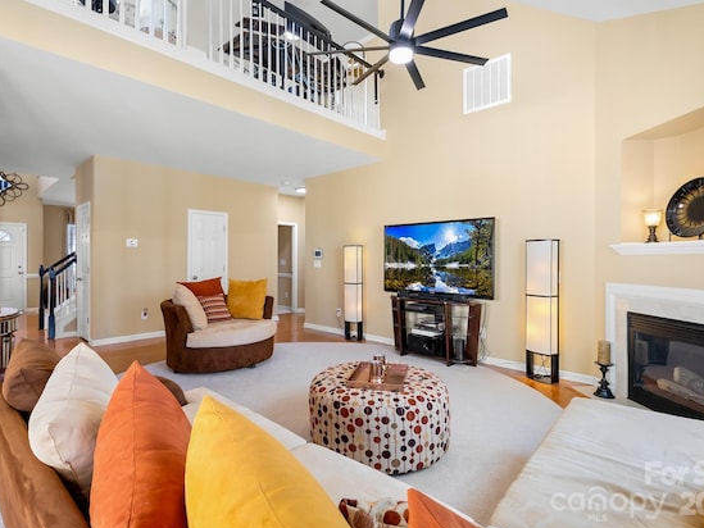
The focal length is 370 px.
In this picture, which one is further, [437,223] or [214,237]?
[214,237]

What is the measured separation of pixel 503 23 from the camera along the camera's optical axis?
13.0ft

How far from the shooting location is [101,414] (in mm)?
1056

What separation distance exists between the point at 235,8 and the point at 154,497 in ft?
22.2

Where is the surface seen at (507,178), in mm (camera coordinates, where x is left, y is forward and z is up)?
(-1716, 3989, 940)

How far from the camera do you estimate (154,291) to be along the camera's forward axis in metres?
5.49

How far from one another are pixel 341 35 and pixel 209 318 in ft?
17.3

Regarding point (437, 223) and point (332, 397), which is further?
point (437, 223)

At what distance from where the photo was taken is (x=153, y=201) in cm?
545

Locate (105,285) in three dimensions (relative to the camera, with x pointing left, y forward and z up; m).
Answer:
(3.27, 5.04, -0.28)

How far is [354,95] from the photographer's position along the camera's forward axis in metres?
5.36

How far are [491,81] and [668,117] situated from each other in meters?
1.89

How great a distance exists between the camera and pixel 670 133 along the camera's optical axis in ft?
9.60

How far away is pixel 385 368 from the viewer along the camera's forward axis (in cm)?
243

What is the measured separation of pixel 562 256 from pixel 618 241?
529 millimetres

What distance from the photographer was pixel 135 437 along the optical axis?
82 centimetres

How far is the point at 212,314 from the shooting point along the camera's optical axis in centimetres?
417

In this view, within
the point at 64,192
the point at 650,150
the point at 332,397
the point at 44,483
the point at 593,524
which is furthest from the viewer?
the point at 64,192

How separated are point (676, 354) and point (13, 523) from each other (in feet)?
12.5

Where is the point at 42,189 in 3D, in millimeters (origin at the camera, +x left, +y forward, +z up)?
(6242, 7717, 1519)

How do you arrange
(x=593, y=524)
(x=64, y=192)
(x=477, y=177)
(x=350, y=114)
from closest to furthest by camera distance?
(x=593, y=524) → (x=477, y=177) → (x=350, y=114) → (x=64, y=192)

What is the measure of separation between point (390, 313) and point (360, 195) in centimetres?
180

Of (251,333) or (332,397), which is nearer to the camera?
(332,397)
